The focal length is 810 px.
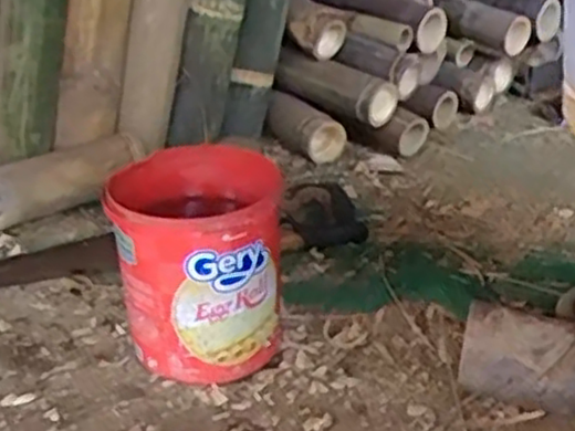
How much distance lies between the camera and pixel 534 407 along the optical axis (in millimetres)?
638

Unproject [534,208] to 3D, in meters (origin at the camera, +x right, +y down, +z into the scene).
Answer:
(0.301, -0.009, 0.980)

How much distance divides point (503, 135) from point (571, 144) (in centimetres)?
9.8

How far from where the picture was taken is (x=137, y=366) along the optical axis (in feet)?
2.235

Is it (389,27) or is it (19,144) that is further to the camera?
(389,27)

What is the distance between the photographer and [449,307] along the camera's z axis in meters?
0.760

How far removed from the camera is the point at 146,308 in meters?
0.642

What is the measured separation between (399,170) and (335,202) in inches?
6.72

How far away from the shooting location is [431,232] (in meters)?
0.915

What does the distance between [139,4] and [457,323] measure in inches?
21.03

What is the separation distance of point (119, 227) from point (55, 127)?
0.362m

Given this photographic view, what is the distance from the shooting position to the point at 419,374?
68.8cm

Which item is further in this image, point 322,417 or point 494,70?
point 494,70

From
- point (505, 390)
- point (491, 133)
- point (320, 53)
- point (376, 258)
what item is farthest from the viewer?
point (491, 133)

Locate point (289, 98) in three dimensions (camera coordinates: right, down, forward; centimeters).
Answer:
(0.2, -16.2, 112.2)

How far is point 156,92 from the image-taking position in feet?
3.356

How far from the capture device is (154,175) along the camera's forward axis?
2.267 ft

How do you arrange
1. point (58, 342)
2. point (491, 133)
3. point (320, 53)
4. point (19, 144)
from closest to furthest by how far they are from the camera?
point (58, 342)
point (19, 144)
point (320, 53)
point (491, 133)

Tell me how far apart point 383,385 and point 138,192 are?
263 millimetres

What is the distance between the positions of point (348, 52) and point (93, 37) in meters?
0.377

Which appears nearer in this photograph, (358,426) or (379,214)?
(358,426)

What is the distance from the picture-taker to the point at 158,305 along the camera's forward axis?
0.632m

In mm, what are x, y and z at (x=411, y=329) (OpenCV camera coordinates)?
(114, 105, 741)
